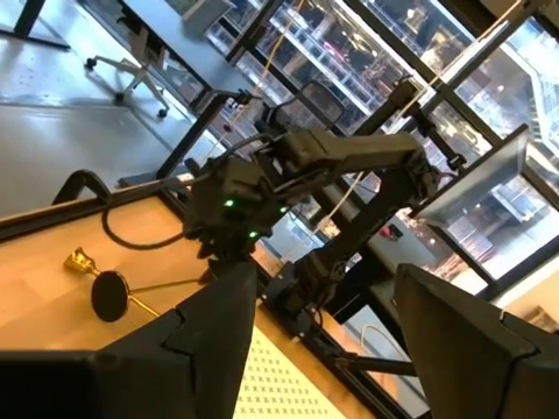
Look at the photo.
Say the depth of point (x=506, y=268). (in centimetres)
329.7 cm

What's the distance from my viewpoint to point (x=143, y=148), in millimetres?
2688 mm

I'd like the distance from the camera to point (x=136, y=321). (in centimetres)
54.1 cm

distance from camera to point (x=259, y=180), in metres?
0.464 m

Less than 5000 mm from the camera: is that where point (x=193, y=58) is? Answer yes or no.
Yes

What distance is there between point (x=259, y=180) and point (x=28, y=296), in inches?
12.2 in

